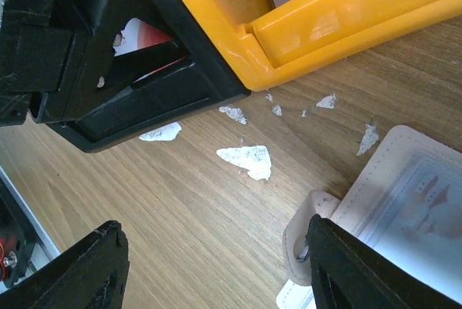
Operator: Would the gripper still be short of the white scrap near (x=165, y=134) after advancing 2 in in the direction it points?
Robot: Yes.
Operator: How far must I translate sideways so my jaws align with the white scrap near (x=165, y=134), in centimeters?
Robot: Left 3.3 cm.
